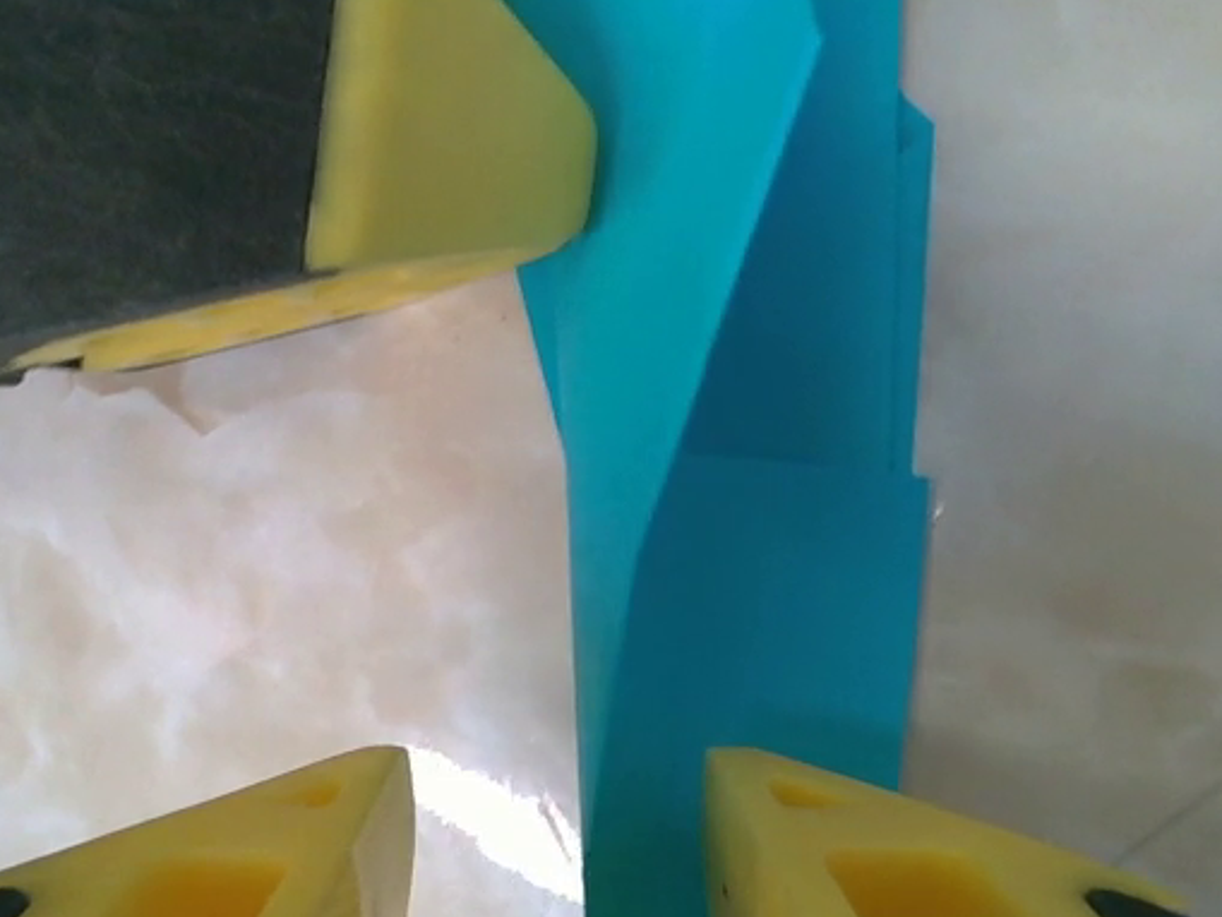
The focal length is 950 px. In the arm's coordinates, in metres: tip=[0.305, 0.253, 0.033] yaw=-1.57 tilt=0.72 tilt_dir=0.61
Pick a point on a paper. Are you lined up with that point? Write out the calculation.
Paper: at (745, 402)
Where the gripper would land if lowered vertically: (632, 754)
Offset right in the image ≈ 0.015 m
Offset up in the image ≈ 0.041 m
Image right, in the arm's axes = (cos(yaw), sin(yaw)) = (cos(-1.57), sin(-1.57)) = (0.001, -1.000)
Image up, in the arm's axes = (-sin(yaw), cos(yaw)) = (1.000, 0.001)
Move = offset right × image right + offset up × image up = 0.015 × (0.001, -1.000) + 0.041 × (1.000, 0.001) = (0.041, -0.015) m
New position = tip + move = (0.305, 0.253) + (0.041, -0.015) = (0.346, 0.238) m
Distance to move = √(0.041² + (-0.015)²) = 0.044 m
Lined up (within 0.02 m)? 0.044 ≥ 0.02, so no
